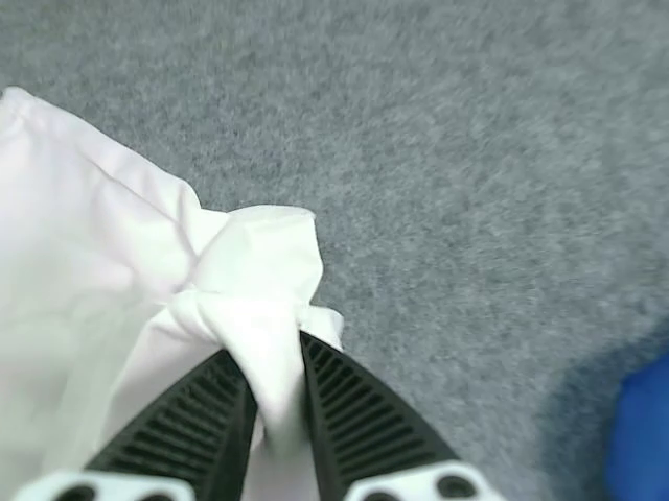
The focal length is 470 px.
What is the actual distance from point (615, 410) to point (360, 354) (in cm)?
11.0

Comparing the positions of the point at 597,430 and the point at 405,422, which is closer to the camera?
the point at 405,422

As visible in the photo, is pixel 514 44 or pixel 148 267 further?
pixel 514 44

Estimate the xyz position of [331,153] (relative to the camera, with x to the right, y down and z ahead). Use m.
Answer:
(-0.005, -0.053, 0.258)

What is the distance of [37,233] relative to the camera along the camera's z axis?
22.1 cm

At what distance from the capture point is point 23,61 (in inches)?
11.97

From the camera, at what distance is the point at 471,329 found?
21.7cm

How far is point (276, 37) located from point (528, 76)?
0.501ft

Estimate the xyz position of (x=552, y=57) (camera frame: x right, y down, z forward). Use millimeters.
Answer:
(121, -111, 271)

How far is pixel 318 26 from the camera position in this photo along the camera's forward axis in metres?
0.295

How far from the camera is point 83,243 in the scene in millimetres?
215

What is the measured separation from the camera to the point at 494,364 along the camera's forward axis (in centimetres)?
21.0

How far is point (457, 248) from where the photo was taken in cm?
23.2

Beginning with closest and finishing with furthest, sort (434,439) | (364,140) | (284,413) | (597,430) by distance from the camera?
1. (434,439)
2. (284,413)
3. (597,430)
4. (364,140)

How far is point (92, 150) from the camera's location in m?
0.240

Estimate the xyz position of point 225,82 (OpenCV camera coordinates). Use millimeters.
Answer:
(-70, -101, 284)

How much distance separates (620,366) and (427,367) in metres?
0.084

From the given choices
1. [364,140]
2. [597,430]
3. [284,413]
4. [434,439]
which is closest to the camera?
[434,439]

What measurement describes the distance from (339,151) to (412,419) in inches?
7.45

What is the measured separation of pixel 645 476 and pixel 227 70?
0.942 ft

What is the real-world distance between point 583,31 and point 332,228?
190 mm

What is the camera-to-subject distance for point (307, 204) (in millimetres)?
248

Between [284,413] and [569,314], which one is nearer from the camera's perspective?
[284,413]
